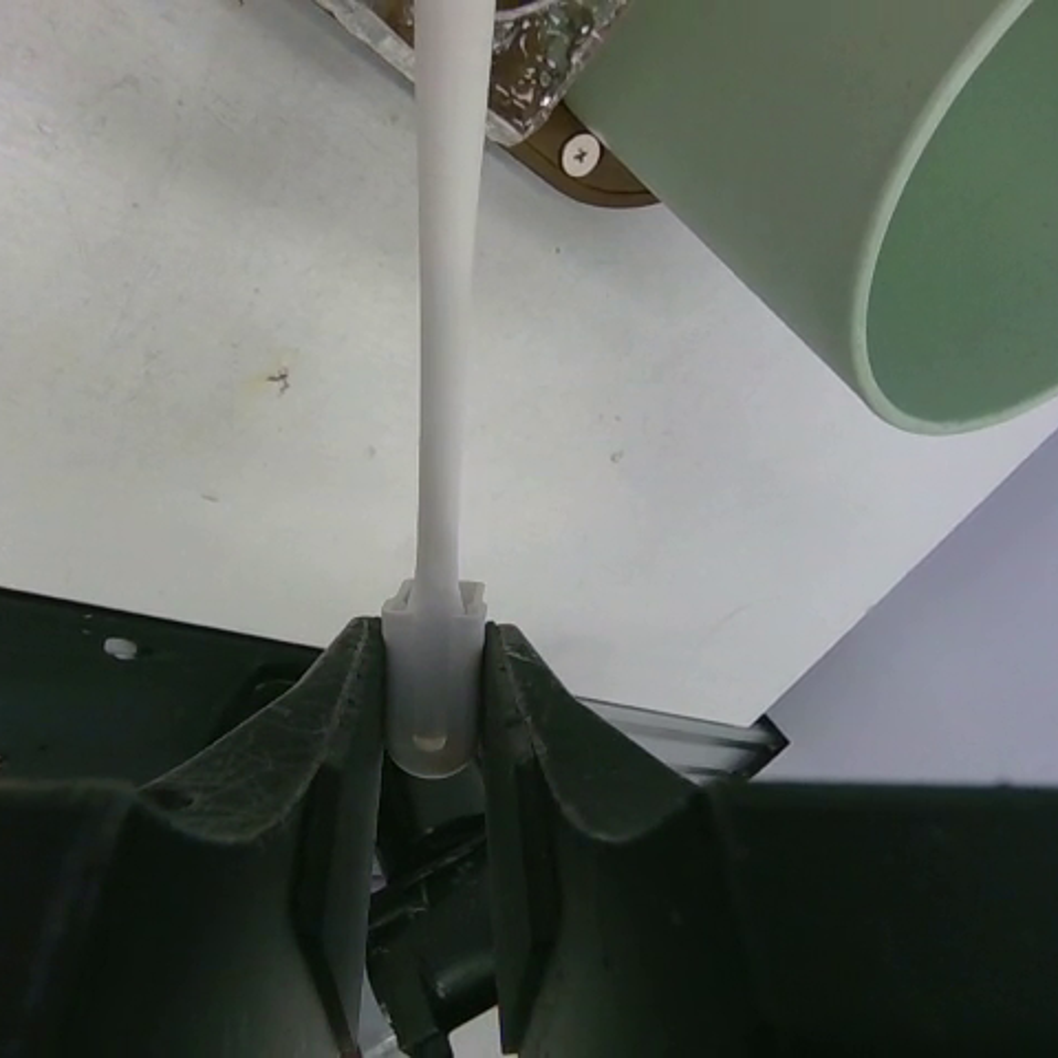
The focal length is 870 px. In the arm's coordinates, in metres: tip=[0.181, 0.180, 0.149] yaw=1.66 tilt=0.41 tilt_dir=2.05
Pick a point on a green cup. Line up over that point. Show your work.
Green cup: pixel (915, 214)
Spot straight below the gripper: (250, 280)
Gap right in the picture ≈ 0.127 m
Gap up in the picture ≈ 0.042 m
Picture right, in the arm's axes = (cos(yaw), sin(yaw)) = (cos(1.66), sin(1.66)) = (-0.089, 0.996)
Picture up, in the arm's axes = (-sin(yaw), cos(yaw)) = (-0.996, -0.089)
Move = gap right × picture right + gap up × picture up = 0.127 × (-0.089, 0.996) + 0.042 × (-0.996, -0.089) = (-0.053, 0.123) m
New position = tip + move = (0.181, 0.180) + (-0.053, 0.123) = (0.128, 0.303) m
Length of the move = √((-0.053)² + 0.123²) = 0.134 m
Lined up before moving (within 0.02 m)? 0.134 ≥ 0.02, so no
